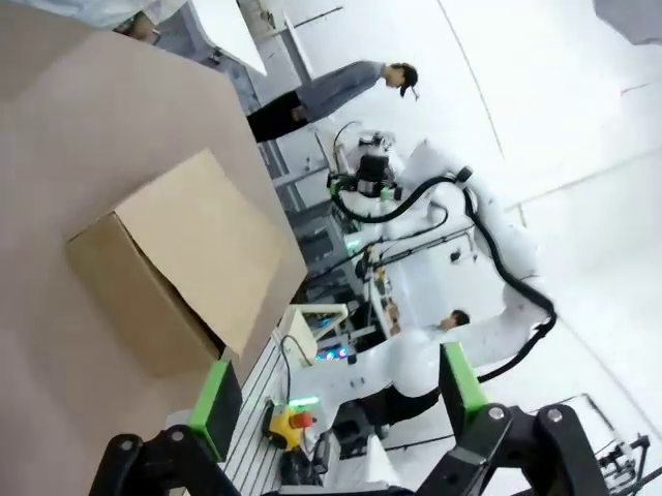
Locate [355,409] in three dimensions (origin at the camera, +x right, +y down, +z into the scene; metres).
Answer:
(0.155, 1.169, 2.657)

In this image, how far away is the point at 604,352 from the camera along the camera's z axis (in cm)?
267.5

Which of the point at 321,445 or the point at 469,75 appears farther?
the point at 469,75

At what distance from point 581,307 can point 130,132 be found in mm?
4219

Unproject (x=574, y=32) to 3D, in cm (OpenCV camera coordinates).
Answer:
(271.3, -250.6, 309.3)

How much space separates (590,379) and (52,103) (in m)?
3.519

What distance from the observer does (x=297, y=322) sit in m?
1.383

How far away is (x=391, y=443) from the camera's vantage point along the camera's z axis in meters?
2.837

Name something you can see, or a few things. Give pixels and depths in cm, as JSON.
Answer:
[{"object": "box", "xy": [187, 268], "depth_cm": 35.2}]

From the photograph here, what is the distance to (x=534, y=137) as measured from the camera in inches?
141.50

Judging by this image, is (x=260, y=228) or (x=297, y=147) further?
(x=297, y=147)

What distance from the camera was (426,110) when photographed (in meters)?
3.764

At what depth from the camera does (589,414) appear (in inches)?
87.71

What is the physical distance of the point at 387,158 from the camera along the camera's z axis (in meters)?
0.759

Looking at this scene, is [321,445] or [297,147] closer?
[321,445]

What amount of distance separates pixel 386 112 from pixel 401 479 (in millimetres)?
3527

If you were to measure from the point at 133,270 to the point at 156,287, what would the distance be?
28 millimetres

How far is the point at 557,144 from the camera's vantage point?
139.84 inches
